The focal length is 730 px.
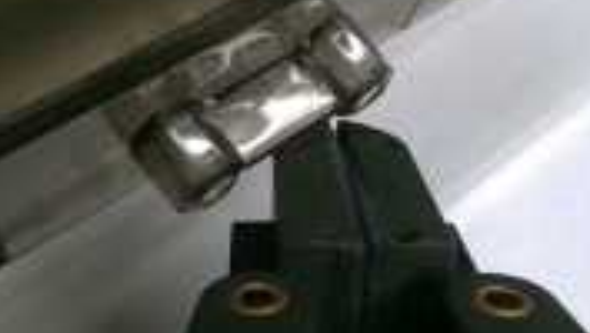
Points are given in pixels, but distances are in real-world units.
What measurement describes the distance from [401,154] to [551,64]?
0.097m

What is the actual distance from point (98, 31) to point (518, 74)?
9.9 cm

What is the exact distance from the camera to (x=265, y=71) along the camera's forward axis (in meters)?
0.094

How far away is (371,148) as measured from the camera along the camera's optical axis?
99mm

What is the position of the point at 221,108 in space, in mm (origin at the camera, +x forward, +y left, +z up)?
(90, 9, 7)

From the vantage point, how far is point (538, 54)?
179 mm

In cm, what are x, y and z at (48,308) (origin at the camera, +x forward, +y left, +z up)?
(13.0, 4.5, -2.6)

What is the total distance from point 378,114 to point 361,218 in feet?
0.262

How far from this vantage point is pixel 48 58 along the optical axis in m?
0.150

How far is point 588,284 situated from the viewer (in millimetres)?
156

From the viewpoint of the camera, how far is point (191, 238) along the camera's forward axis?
141 millimetres

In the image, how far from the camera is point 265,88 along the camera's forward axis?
9.3cm

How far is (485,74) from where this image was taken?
0.568ft

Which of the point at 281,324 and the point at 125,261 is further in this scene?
the point at 125,261

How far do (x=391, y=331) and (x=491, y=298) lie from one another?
0.012 m

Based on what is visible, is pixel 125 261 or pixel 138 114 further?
pixel 125 261

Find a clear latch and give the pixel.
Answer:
(255, 108)
